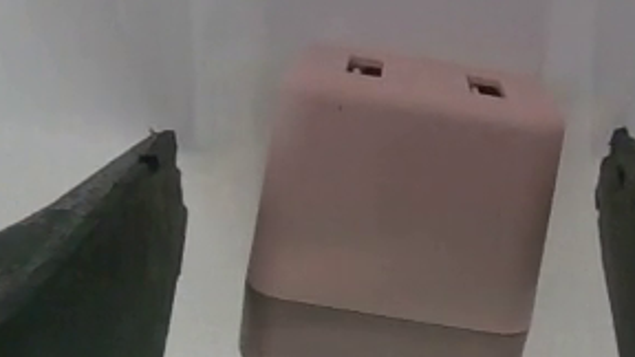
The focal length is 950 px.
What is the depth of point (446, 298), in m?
0.13
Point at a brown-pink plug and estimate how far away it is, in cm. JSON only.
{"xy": [417, 142], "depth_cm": 12.9}
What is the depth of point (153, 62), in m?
0.15
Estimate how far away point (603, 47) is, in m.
0.15
